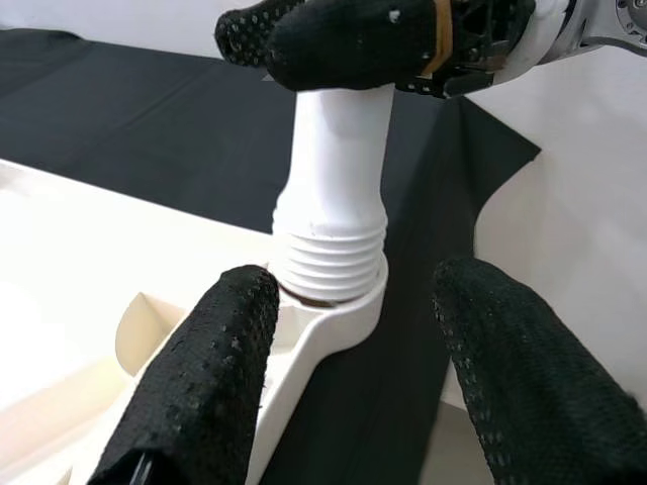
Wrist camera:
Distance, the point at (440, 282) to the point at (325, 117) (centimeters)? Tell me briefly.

Somewhere around 9.7 centimeters.

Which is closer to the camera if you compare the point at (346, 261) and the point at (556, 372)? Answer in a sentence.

It's the point at (556, 372).

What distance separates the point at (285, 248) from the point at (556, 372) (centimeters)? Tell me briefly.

Close to 15.1 centimeters.

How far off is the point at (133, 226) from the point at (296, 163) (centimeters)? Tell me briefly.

Estimated: 14.1 centimeters.

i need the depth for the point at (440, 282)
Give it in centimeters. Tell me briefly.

Looks like 9.6 centimeters.

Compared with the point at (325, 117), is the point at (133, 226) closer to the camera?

no

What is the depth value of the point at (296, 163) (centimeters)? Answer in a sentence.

The point at (296, 163) sits about 18.9 centimeters away.

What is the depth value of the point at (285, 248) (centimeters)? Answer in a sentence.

The point at (285, 248) sits about 20.2 centimeters away.

